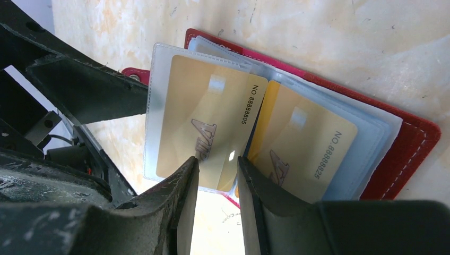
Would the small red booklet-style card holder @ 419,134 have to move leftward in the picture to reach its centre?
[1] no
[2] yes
[2]
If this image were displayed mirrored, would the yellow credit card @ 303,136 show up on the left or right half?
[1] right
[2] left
[2]
